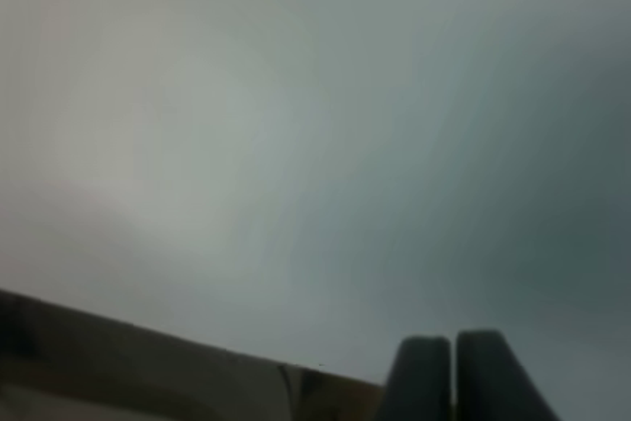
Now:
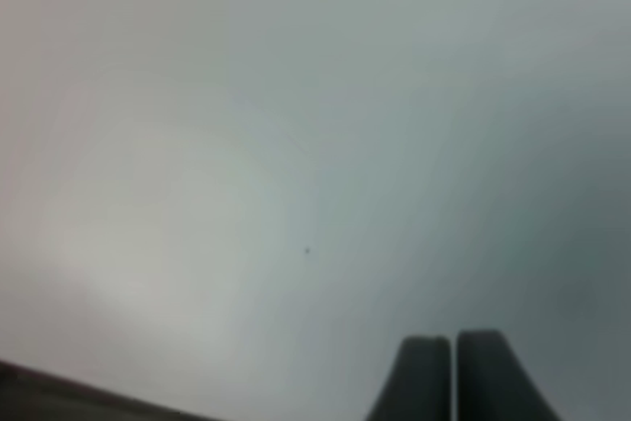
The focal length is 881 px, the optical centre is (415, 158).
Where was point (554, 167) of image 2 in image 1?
[616, 108]
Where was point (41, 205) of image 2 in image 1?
[75, 144]
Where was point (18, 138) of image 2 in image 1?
[48, 74]
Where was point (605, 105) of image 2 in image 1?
out of view
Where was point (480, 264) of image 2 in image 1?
[534, 210]
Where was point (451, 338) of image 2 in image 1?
on the gripper
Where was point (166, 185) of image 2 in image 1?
[204, 124]
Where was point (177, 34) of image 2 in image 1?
out of view
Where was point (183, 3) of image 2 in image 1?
out of view
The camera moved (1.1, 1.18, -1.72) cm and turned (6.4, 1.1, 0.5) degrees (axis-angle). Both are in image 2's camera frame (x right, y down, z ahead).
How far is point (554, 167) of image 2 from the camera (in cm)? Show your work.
Match in image 1: (616, 108)
Lens distortion: small
Corrected for the turn = (616, 108) rotated by (-6.4, -1.1, -0.5) degrees = (598, 205)
Disparity in x = 598 − 554 = 44 px
Pixels from centre = 598 − 415 = 183 px
Depth = (focal length × move right − pixels from centre × move ahead) / disparity = (881 × 1.1 − 183 × (-1.72)) / 44 = (969.1 − (-314.76)) / 44 = 1283.86 / 44 = 29.2 cm
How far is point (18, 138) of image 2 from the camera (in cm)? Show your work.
Match in image 1: (48, 74)
Lens distortion: small
Corrected for the turn = (48, 74) rotated by (-6.4, -1.1, -0.5) degrees = (29, 176)
Disparity in y = 176 − 138 = 38 px
Pixels from centre = 176 − 158 = 18 px
Depth = (focal length × move down − pixels from centre × move ahead) / disparity = (881 × 1.18 − 18 × (-1.72)) / 38 = (1039.58 − (-30.96)) / 38 = 1070.54 / 38 = 28.2 cm
